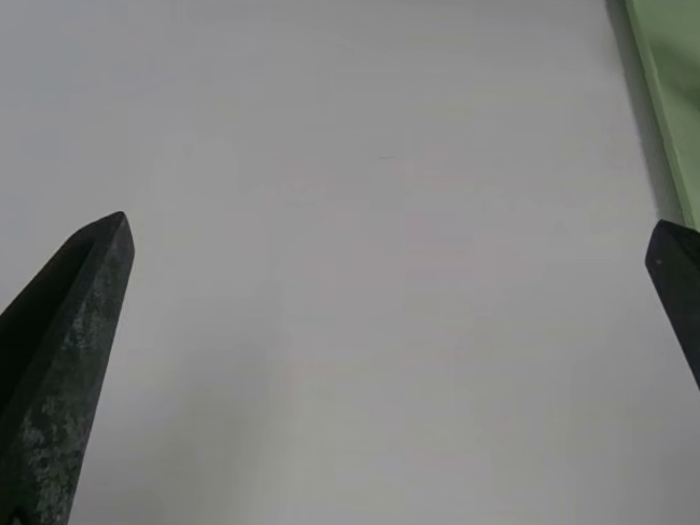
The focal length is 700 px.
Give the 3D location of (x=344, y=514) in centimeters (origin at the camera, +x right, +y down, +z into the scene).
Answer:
(-0.2, 9.7, 26.8)

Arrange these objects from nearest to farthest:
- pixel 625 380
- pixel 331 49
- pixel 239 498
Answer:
pixel 239 498 → pixel 625 380 → pixel 331 49

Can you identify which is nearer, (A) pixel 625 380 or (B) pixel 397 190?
(A) pixel 625 380

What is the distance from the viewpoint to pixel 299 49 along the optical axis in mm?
385

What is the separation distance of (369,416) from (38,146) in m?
0.212

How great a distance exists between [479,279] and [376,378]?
0.224 ft

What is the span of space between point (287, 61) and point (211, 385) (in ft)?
0.612

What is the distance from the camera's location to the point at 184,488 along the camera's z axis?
0.269m

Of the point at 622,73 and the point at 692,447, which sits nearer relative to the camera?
the point at 692,447

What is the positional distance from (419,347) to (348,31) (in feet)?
0.634

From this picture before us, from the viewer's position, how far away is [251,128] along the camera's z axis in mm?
357

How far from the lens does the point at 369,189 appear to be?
342 millimetres

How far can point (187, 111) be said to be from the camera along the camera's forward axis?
0.360m

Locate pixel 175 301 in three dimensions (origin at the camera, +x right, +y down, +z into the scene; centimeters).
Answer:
(-7.8, 1.7, 30.8)

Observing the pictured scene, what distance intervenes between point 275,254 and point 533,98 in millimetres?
167

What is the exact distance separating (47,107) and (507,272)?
0.811 feet

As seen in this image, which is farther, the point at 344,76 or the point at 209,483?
the point at 344,76

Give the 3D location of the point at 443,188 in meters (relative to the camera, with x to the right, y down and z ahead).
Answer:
(0.046, -0.037, 0.345)

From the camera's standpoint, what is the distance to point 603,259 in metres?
0.330

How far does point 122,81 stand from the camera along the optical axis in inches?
14.46

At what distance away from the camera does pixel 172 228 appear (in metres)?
0.325

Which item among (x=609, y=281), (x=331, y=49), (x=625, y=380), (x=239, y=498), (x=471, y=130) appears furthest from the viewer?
(x=331, y=49)

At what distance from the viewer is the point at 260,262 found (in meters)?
0.319
